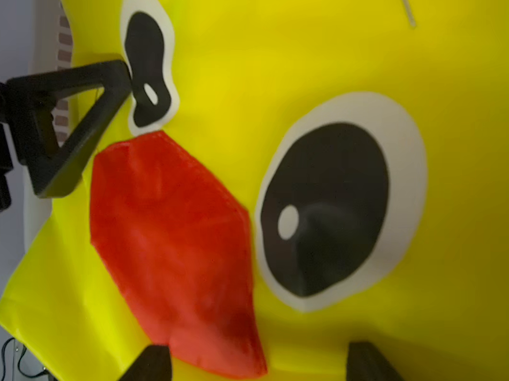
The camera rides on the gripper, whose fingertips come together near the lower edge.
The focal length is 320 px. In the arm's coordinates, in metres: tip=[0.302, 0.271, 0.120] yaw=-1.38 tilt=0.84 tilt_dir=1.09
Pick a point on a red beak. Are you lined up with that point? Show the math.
Red beak: at (173, 248)
Going straight down, the gripper lands at: (287, 346)
Offset right in the picture ≈ -0.047 m
Offset up in the picture ≈ 0.026 m
Picture right, in the arm's axes = (cos(yaw), sin(yaw)) = (cos(-1.38), sin(-1.38)) = (0.190, -0.982)
Picture up, in the arm's axes = (-sin(yaw), cos(yaw)) = (0.982, 0.190)
Move = offset right × picture right + offset up × picture up = -0.047 × (0.190, -0.982) + 0.026 × (0.982, 0.190) = (0.017, 0.051) m
New position = tip + move = (0.302, 0.271) + (0.017, 0.051) = (0.319, 0.322) m
Distance to move = √(0.017² + 0.051²) = 0.054 m
Lined up (within 0.02 m)? 0.054 ≥ 0.02, so no
